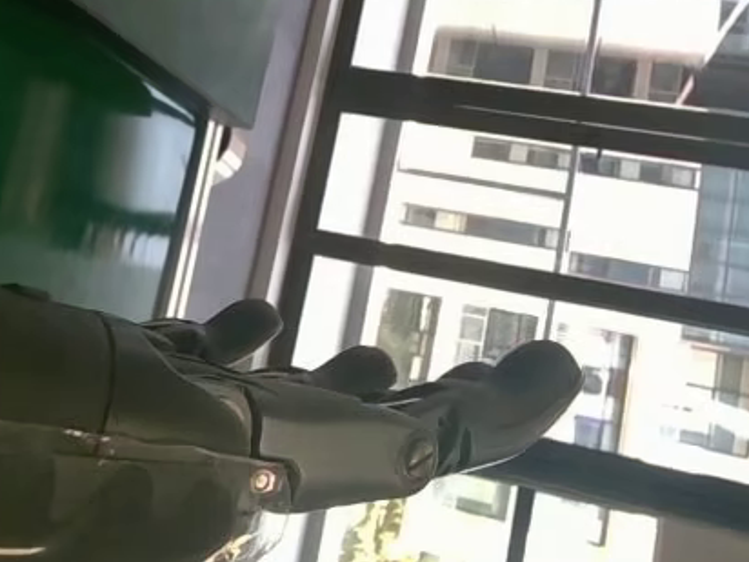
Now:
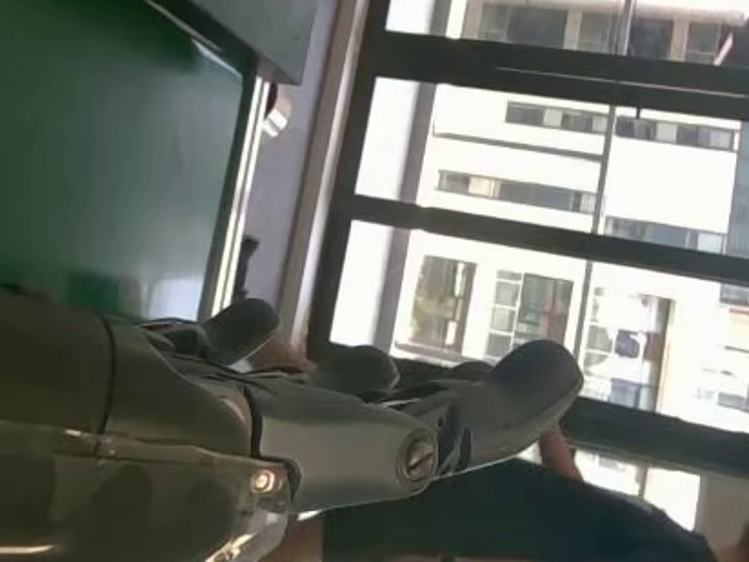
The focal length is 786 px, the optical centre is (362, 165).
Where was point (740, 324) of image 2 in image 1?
[702, 361]
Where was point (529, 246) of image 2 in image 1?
[493, 282]
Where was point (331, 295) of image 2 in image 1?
[292, 330]
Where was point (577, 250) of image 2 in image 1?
[540, 286]
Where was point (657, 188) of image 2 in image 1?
[620, 224]
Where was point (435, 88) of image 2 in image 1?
[401, 124]
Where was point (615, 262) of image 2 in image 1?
[577, 299]
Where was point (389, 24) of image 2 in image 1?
[356, 60]
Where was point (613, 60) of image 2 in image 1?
[576, 101]
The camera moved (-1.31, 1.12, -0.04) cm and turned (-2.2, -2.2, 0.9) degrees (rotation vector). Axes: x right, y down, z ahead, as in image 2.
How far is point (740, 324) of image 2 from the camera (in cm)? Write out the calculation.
In image 1: (702, 361)
Lens distortion: small
With the camera's turn undone = (702, 361) rotated by (2.2, 2.2, -0.9) degrees = (738, 327)
Disparity in y = 327 − 324 = 3 px, too small to triangulate
Depth ≈ 183.9 cm
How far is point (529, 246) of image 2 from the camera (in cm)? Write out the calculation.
In image 1: (493, 282)
Lens distortion: small
With the camera's turn undone = (493, 282) rotated by (2.2, 2.2, -0.9) degrees = (525, 250)
Disparity in x = 525 − 529 = -4 px, too small to triangulate
Depth ≈ 205.2 cm
